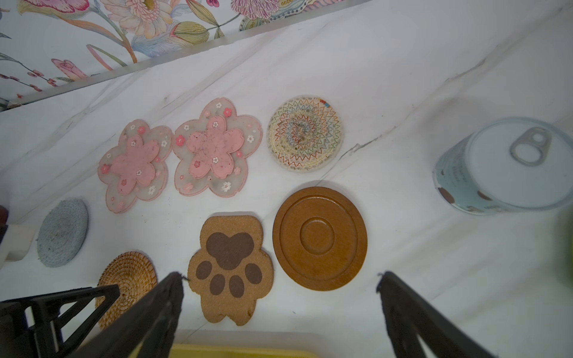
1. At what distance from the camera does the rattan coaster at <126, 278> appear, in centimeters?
29.0 centimeters
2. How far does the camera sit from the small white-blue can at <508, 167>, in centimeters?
16.4 centimeters
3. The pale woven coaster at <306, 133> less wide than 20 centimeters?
yes
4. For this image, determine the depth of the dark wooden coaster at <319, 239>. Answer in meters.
0.237 meters
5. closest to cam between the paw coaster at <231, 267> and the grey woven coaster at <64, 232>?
the paw coaster
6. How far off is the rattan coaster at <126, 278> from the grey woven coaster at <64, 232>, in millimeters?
162 millimeters
